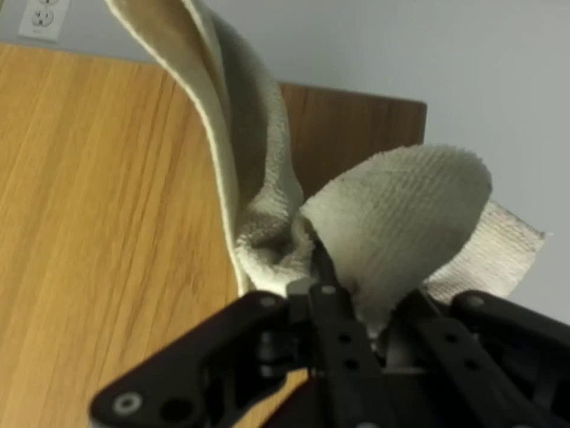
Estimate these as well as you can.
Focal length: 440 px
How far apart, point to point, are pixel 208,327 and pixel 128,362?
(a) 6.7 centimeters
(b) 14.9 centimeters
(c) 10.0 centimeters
(b)
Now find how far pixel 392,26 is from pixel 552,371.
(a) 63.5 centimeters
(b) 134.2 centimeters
(a)
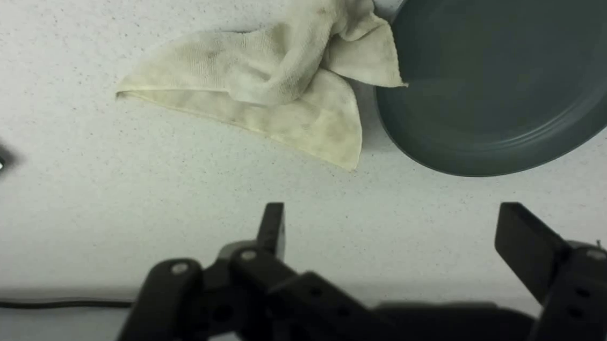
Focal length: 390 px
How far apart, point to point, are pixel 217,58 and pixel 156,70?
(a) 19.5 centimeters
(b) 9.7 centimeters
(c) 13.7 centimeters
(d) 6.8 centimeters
(d)
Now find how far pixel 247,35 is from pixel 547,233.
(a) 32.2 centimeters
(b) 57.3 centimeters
(a)
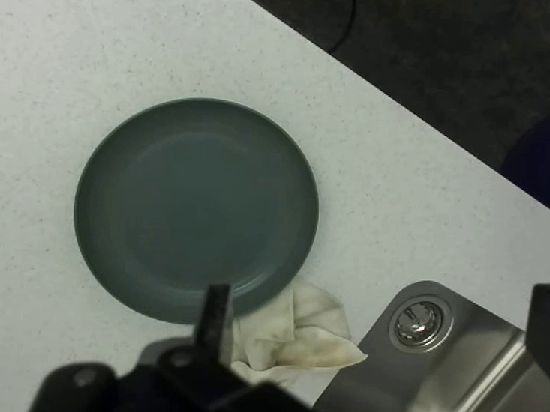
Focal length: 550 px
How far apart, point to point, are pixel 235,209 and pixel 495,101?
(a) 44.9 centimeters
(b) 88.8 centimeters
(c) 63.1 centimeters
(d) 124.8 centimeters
(d)
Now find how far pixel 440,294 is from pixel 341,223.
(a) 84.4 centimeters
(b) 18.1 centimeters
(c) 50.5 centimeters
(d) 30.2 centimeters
(b)
